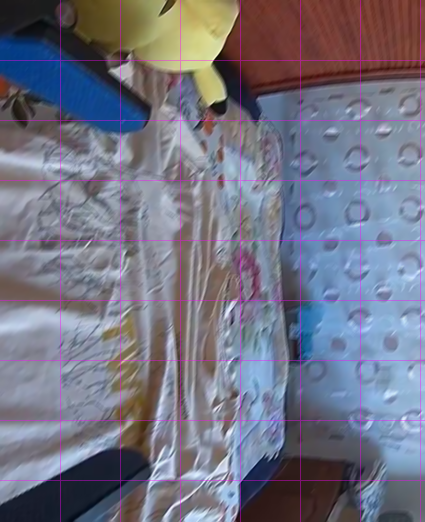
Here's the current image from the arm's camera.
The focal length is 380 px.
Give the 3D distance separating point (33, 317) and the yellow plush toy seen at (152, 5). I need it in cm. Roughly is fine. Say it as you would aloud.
fifty-four centimetres
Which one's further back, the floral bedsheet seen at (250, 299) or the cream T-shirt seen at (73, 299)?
the floral bedsheet
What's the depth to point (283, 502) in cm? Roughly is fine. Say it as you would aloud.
one hundred sixty-nine centimetres
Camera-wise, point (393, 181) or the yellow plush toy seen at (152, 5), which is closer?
the yellow plush toy seen at (152, 5)
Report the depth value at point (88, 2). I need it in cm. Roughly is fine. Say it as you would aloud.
forty-seven centimetres
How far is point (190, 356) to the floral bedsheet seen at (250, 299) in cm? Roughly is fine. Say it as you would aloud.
eighty-five centimetres
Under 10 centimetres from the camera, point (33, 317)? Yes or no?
no
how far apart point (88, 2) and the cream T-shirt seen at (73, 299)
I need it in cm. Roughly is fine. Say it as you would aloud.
forty-eight centimetres
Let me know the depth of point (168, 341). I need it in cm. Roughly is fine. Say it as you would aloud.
forty centimetres
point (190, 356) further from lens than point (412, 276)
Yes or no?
no
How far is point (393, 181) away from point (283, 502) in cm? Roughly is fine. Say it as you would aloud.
one hundred eighty-seven centimetres
